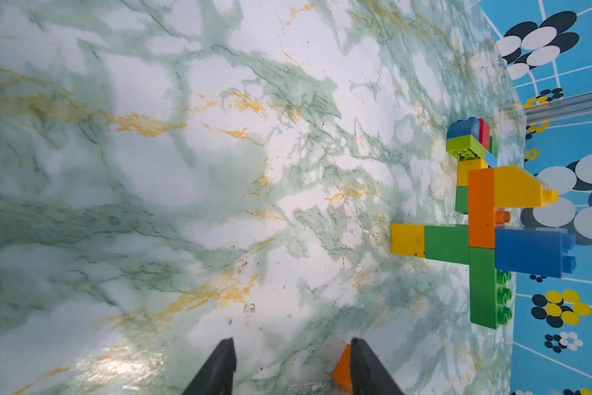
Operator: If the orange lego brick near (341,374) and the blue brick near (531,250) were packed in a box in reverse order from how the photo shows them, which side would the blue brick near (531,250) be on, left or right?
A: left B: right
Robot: A: left
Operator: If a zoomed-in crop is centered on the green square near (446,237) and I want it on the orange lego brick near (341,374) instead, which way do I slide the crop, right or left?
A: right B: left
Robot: B: left
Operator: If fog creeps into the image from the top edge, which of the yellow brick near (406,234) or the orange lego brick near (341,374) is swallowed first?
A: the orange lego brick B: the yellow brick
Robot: B: the yellow brick
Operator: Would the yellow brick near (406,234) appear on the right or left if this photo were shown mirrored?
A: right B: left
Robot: B: left
